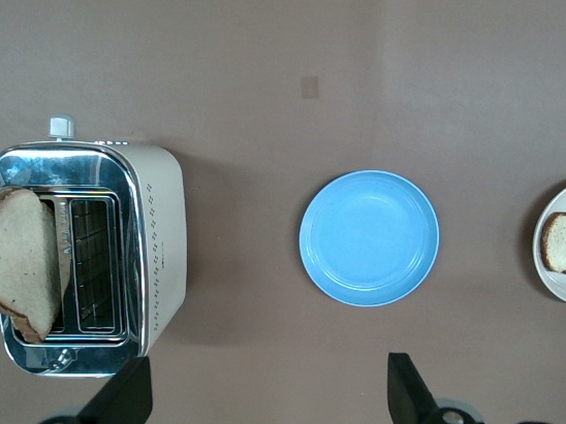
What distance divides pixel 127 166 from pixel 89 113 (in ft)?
0.73

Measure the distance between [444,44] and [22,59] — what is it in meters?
0.57

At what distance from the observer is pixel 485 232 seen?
57.9 cm

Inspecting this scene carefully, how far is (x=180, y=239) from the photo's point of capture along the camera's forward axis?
0.54 m

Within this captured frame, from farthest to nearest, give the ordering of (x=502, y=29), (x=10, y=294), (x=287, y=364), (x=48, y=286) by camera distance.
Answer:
(x=287, y=364) > (x=502, y=29) > (x=48, y=286) > (x=10, y=294)

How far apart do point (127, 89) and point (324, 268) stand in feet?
1.23

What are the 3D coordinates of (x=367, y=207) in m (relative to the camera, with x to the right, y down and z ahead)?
(0.121, -0.006, 0.570)

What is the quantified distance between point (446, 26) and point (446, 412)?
0.56 m

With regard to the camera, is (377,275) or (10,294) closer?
(10,294)

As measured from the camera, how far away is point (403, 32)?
53.6 centimetres

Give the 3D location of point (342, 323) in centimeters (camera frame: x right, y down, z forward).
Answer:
(9.1, 17.0, 60.6)

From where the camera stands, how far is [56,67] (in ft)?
1.81

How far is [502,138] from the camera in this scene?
0.56m

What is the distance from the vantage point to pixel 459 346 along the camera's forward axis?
0.61m

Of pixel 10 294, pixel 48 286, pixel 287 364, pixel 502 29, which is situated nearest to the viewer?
pixel 10 294

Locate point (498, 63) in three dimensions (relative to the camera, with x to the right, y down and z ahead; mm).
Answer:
(299, -206, 540)

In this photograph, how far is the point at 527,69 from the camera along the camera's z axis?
1.773ft

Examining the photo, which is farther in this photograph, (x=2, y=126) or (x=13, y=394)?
(x=13, y=394)

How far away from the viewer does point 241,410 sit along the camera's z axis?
0.63 meters

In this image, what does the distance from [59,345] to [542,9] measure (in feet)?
2.38

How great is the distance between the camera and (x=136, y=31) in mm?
543

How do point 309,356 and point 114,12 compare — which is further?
point 309,356

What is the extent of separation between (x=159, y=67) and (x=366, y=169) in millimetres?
318
